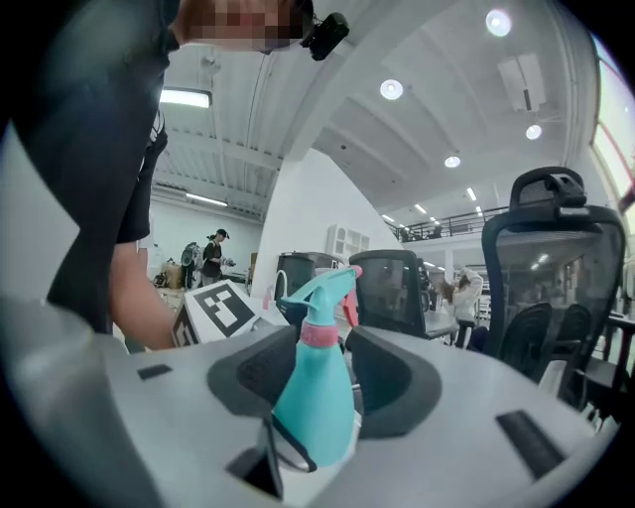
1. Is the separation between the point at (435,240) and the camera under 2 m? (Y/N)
N
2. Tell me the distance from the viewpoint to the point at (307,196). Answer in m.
2.767 m
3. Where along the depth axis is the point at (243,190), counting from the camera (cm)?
342.0 cm
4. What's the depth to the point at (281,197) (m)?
1.805 m
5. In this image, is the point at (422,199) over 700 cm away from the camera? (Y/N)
N
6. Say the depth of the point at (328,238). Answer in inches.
116.8 in
